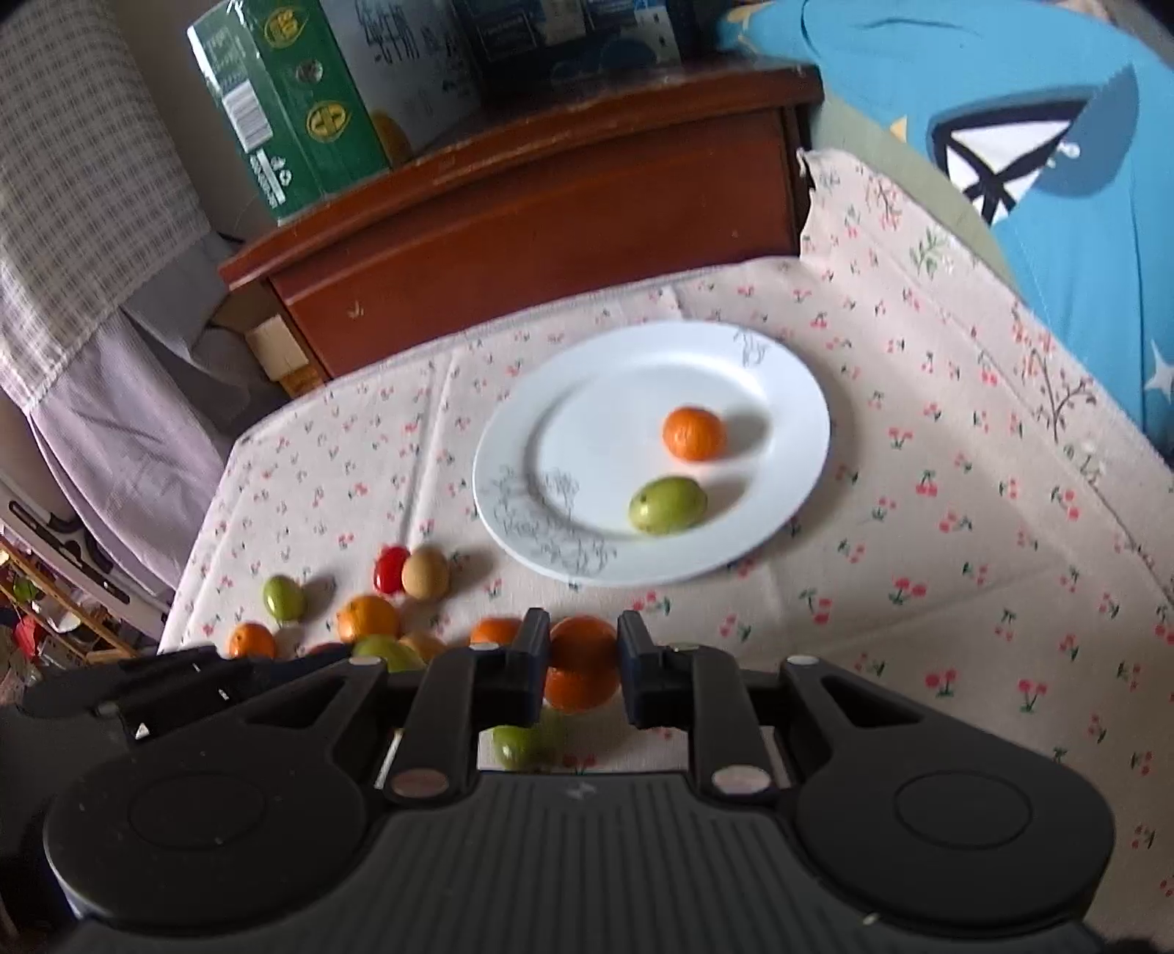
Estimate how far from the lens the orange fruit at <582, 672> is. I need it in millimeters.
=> 130 millimeters
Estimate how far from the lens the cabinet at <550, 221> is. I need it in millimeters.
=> 378 millimeters
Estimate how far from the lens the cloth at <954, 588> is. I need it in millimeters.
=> 198 millimeters
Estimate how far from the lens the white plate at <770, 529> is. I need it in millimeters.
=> 237 millimeters
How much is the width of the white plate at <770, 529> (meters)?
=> 0.204 meters
